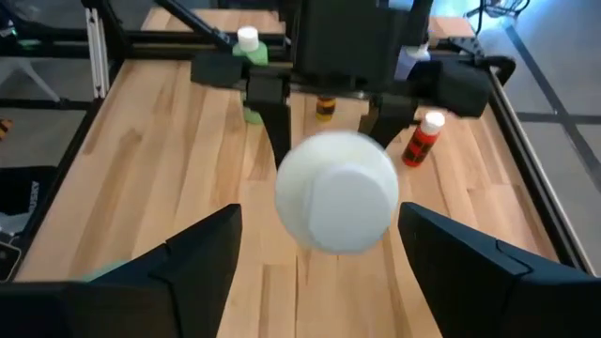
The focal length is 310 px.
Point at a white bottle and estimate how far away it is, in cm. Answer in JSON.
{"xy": [336, 181], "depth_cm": 9.1}
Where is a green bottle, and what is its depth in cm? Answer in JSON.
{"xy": [251, 48], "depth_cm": 42.5}
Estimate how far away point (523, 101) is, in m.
1.760
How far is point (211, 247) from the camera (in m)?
0.078
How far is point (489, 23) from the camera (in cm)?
219.0
